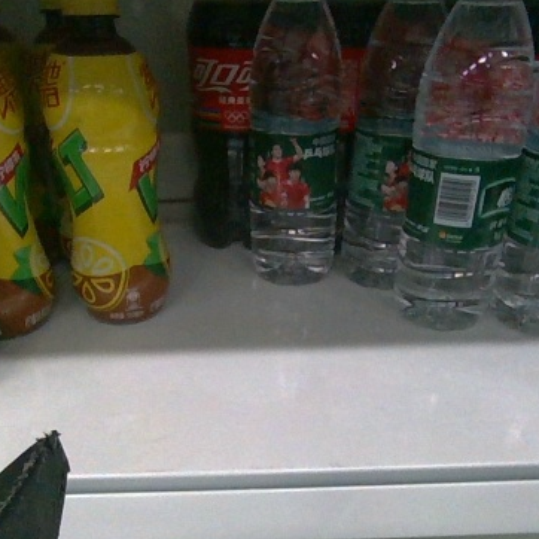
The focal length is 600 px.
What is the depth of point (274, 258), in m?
0.447
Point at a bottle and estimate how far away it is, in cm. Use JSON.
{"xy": [474, 97], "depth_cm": 32.6}
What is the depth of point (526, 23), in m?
0.324
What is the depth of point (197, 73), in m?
0.440
